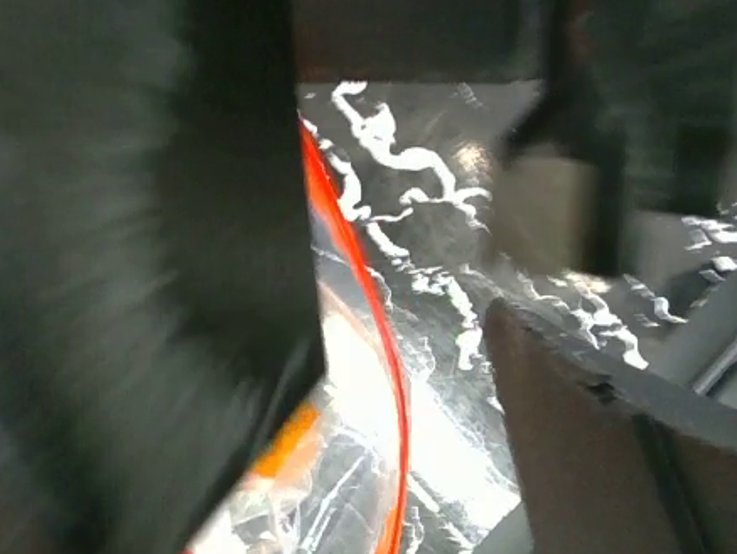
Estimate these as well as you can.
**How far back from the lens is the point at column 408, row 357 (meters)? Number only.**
0.360

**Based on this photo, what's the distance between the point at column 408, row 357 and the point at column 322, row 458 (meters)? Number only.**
0.070

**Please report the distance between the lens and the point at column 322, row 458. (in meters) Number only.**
0.348

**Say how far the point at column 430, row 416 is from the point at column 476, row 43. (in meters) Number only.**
0.270

